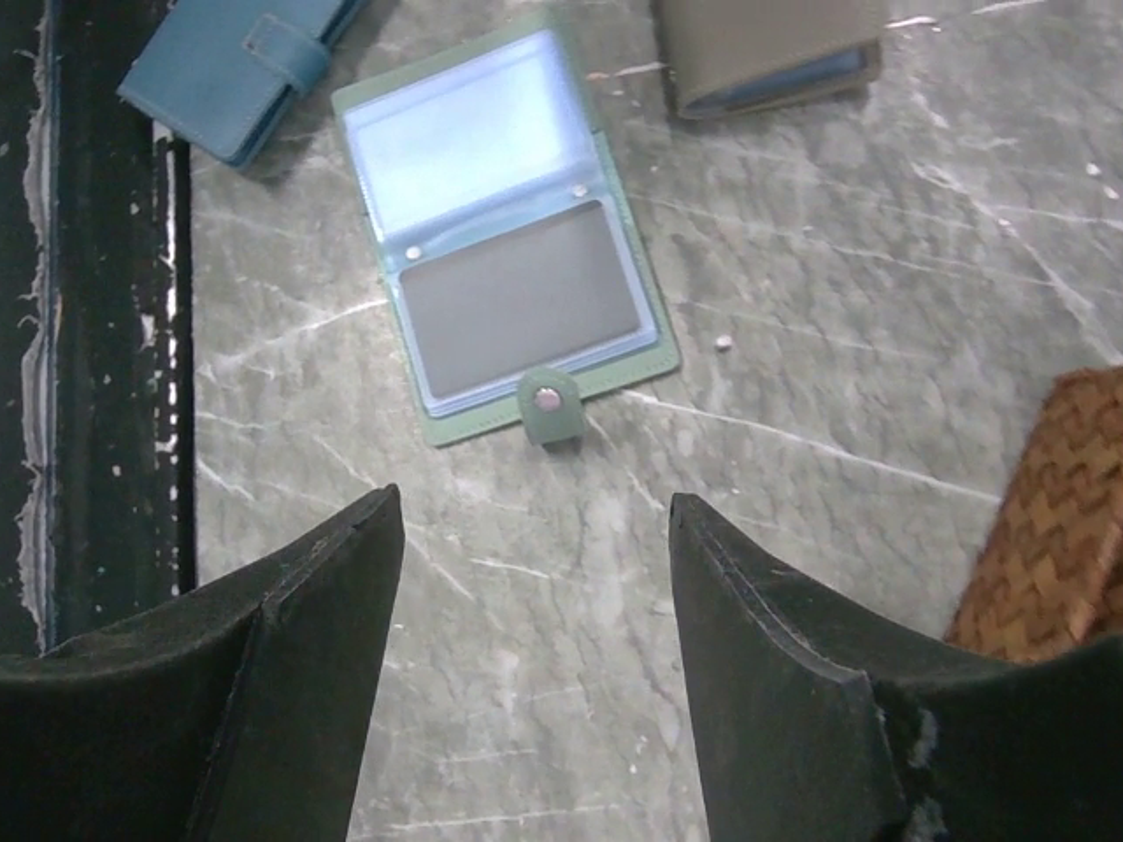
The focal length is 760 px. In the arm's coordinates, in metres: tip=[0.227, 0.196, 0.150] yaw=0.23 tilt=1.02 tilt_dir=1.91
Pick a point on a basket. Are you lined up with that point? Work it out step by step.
Basket: pixel (1080, 553)
Going straight down, the gripper lands at: (613, 518)
Error right in the picture ≈ 0.129 m
Error up in the picture ≈ -0.009 m
Picture right, in the arm's axes = (cos(yaw), sin(yaw)) = (cos(0.23), sin(0.23)) = (0.974, 0.228)
Picture up, in the arm's axes = (-sin(yaw), cos(yaw)) = (-0.228, 0.974)
Move = error right * picture right + error up * picture up = 0.129 * (0.974, 0.228) + (-0.009) * (-0.228, 0.974) = (0.128, 0.021) m
Target = tip + move = (0.227, 0.196) + (0.128, 0.021) = (0.355, 0.217) m
Distance to move = sqrt(0.128^2 + 0.021^2) = 0.130 m
Lined up (within 0.02 m)? 0.130 >= 0.02, so no
